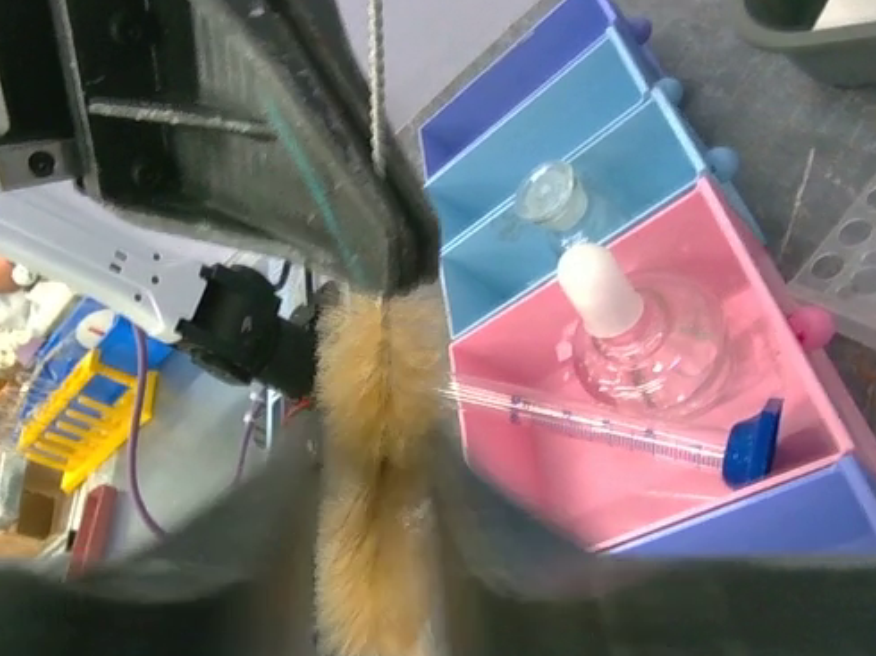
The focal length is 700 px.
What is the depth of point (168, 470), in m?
0.811
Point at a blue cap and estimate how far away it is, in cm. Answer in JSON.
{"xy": [751, 440], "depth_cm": 28.9}
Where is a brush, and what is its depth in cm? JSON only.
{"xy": [383, 367], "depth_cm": 12.8}
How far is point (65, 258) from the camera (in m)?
0.491
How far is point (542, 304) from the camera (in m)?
0.392
